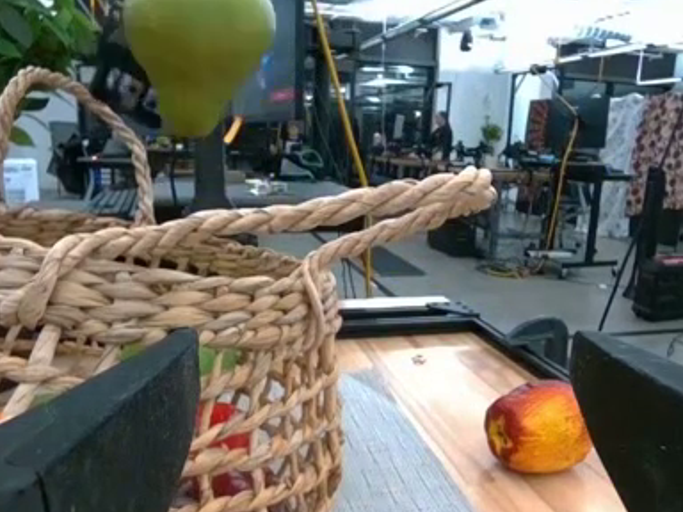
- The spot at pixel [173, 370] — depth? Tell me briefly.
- Roughly 3.5 in from the viewpoint.
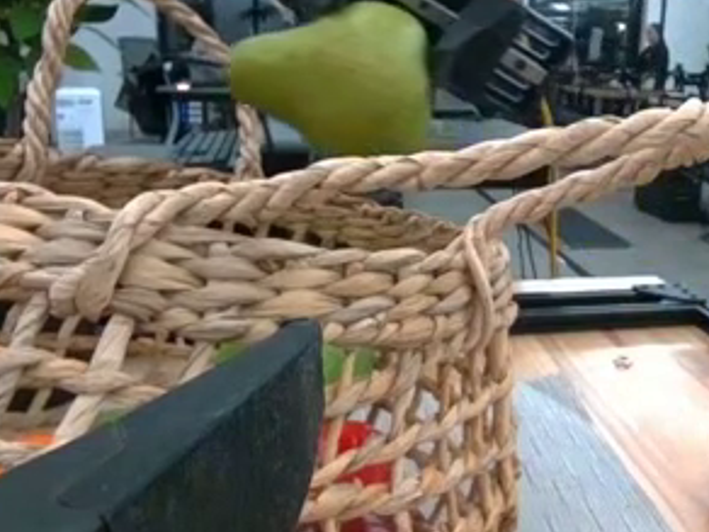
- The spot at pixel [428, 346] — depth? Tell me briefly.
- Roughly 10.0 in from the viewpoint.
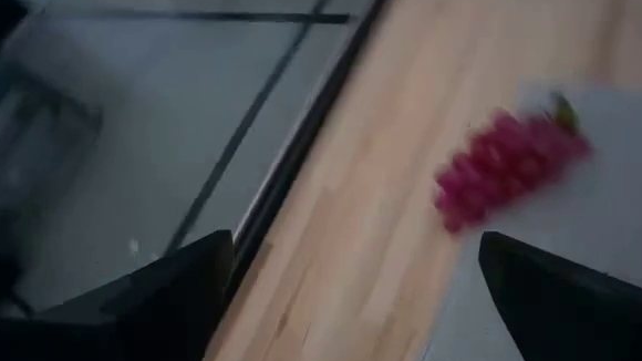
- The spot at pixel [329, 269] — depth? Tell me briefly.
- Roughly 13.5 in from the viewpoint.
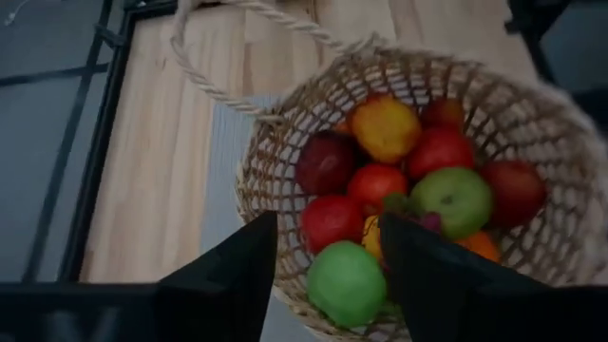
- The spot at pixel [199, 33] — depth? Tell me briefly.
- Roughly 24.7 in from the viewpoint.
